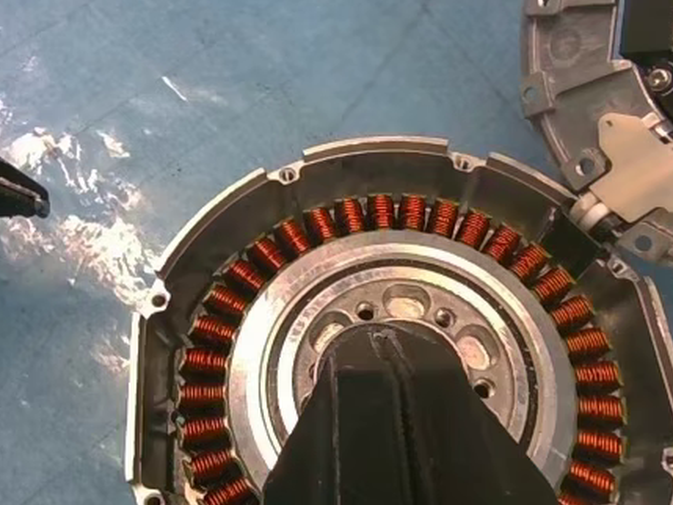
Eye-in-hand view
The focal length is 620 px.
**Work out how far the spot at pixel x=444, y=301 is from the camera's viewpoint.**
4.9 in

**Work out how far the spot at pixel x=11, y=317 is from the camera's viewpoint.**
5.8 in

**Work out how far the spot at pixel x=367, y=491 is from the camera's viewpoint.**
2.4 in

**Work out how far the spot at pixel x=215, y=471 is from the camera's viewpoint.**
4.2 in

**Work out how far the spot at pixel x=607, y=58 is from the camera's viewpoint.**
4.8 in

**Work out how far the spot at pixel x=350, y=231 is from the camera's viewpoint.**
5.0 in

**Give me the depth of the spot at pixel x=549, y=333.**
4.8 in

